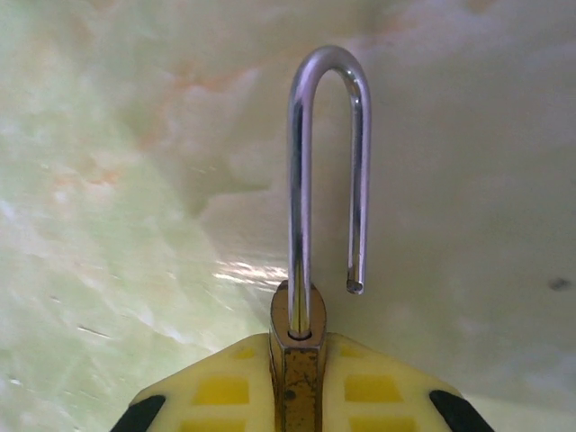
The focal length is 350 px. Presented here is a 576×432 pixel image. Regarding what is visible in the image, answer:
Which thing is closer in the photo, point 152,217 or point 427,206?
point 427,206

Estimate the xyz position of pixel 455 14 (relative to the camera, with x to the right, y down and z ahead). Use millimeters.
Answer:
(31, -38, 65)

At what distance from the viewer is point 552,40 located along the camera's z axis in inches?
2.40

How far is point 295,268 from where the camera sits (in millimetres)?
80

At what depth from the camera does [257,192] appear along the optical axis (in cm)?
9.1

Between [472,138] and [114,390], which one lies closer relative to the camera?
[472,138]

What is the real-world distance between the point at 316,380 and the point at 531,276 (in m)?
0.05

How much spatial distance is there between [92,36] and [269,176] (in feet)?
0.20

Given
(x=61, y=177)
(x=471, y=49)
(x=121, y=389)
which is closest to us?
(x=471, y=49)

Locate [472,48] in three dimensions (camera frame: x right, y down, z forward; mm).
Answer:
(34, -32, 65)

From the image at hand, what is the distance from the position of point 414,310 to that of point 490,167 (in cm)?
3.8

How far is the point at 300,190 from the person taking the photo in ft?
0.24

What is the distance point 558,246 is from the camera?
2.79 inches

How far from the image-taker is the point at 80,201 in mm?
116

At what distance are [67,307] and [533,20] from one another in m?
0.17

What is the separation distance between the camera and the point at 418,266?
83mm

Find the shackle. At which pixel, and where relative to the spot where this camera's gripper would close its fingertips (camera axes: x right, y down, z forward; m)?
(301,162), offset (0.000, -0.048, -0.020)

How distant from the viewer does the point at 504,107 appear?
6.6 centimetres

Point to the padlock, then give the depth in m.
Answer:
[301,355], 0.075 m
